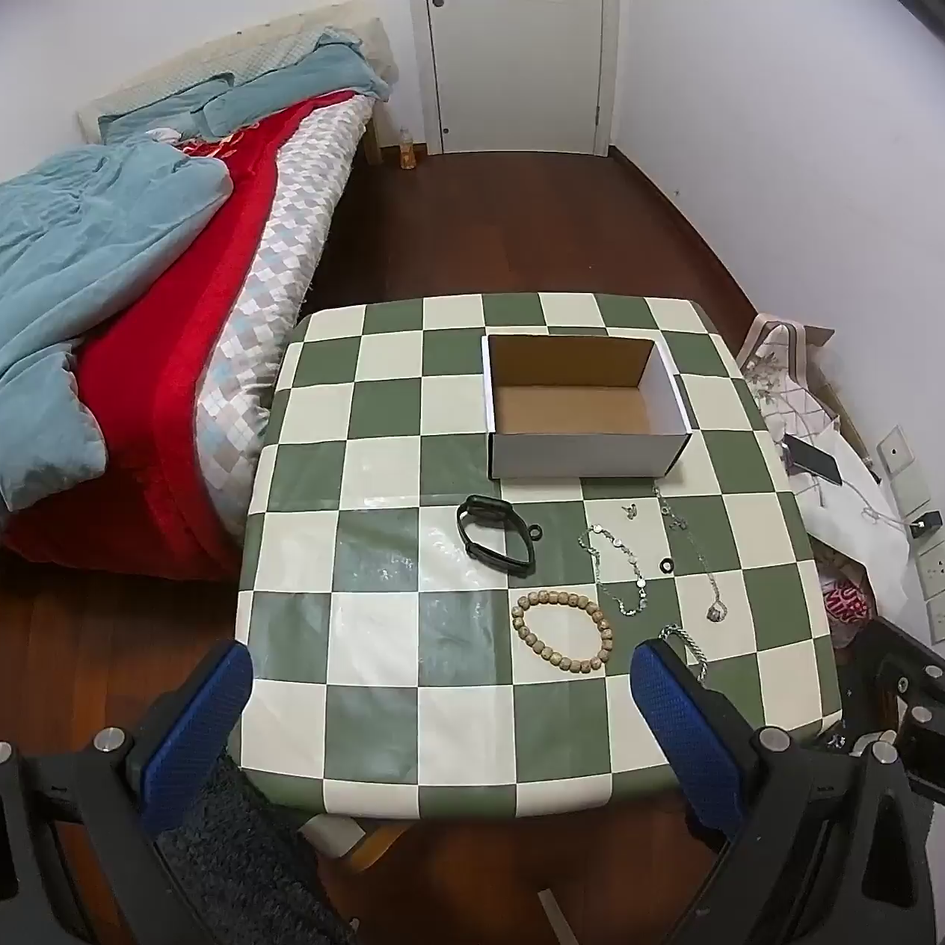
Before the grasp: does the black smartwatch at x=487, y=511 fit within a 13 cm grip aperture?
yes

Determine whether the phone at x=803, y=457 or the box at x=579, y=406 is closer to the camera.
the box

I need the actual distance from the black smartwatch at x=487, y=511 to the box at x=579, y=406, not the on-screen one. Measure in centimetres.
16.8 cm

